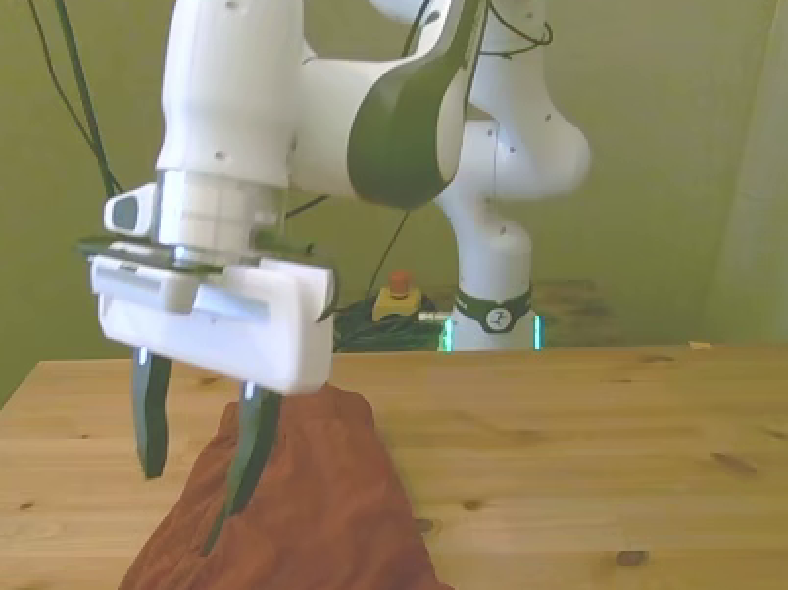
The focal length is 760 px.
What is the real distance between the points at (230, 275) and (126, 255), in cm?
10.1
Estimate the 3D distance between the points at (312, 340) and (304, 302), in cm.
2.4
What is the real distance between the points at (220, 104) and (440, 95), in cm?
14.6
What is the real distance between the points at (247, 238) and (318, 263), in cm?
5.3
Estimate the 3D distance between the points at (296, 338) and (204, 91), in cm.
15.8
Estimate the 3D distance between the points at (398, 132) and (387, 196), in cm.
4.7
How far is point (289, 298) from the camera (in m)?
0.469
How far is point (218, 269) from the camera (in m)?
0.497
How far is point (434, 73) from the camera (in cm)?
51.2
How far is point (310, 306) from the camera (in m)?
0.472
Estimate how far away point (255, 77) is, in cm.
46.2
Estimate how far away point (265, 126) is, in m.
0.477
